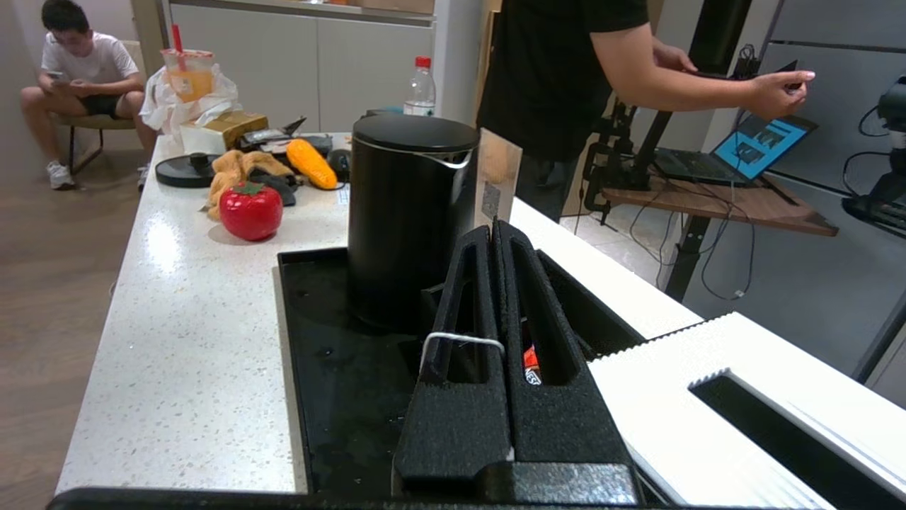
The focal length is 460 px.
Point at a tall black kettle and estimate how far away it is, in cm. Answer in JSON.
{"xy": [413, 151], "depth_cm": 37.3}
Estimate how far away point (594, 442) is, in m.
0.07
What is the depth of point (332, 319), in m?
0.46
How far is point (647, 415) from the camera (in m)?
0.17
